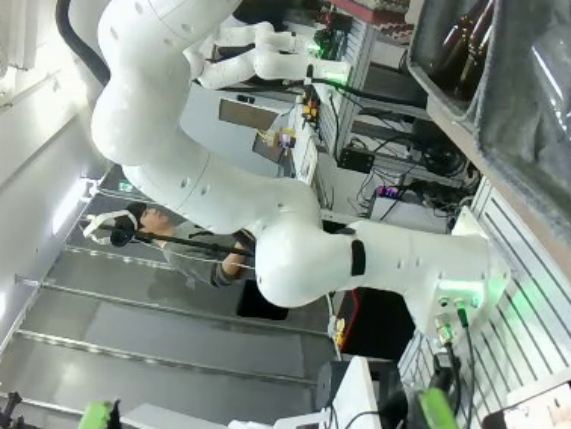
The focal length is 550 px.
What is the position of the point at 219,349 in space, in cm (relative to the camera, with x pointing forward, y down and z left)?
(381.6, 97.6, 47.2)

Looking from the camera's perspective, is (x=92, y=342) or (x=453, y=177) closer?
(x=453, y=177)

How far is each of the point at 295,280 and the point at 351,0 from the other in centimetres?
181.5

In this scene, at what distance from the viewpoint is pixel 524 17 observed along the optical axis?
491mm

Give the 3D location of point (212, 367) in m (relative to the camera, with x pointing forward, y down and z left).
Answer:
(3.653, 1.068, 0.507)

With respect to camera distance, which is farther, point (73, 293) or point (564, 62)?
point (73, 293)

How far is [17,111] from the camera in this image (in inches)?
126.16

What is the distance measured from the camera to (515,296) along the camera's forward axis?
0.79 metres

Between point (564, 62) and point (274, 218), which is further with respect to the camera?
point (274, 218)

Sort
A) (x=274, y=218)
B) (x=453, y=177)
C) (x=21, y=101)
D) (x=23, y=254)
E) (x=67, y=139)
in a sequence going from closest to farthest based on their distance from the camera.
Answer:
(x=274, y=218)
(x=453, y=177)
(x=21, y=101)
(x=23, y=254)
(x=67, y=139)

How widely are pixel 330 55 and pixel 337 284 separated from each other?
68.38 inches

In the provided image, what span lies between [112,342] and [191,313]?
2.200ft

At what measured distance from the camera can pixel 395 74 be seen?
249.4 cm

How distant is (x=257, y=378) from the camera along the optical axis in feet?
12.10

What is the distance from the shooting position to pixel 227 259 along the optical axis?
2.35 metres

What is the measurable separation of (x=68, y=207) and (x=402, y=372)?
165.69 inches

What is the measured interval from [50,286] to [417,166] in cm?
287.9

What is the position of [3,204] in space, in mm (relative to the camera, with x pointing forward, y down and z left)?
(3398, -88, 1939)

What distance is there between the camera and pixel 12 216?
11.685 ft

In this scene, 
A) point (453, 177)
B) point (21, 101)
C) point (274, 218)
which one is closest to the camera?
point (274, 218)

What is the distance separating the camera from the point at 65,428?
293.5 centimetres

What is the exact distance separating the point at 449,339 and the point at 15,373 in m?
3.17

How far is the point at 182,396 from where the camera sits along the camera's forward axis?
339.8 centimetres
